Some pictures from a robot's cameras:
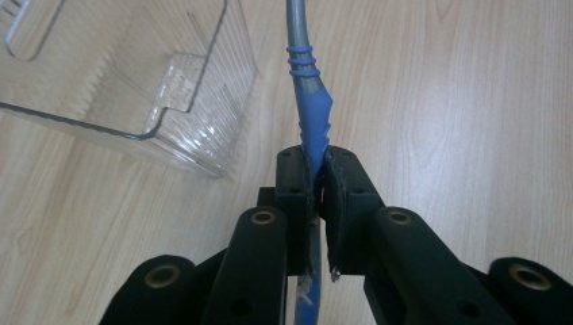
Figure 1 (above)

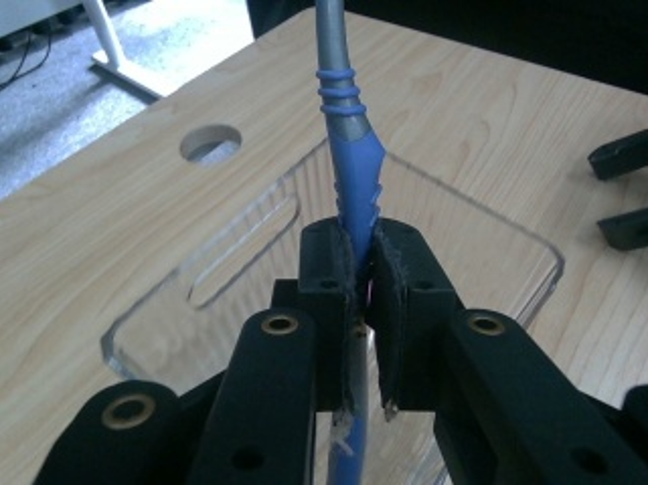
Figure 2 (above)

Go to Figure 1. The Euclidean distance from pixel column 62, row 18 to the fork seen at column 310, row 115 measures 6 inches.
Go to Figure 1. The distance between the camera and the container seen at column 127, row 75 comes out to 8 inches.
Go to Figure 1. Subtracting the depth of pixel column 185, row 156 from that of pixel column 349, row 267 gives -3 inches.
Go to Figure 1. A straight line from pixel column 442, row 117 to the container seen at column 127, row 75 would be 9 inches long.
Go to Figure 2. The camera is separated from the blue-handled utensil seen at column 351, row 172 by 4 inches.
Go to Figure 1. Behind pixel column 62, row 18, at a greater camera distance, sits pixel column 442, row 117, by 2 inches.
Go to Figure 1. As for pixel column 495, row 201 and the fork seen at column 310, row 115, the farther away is pixel column 495, row 201.
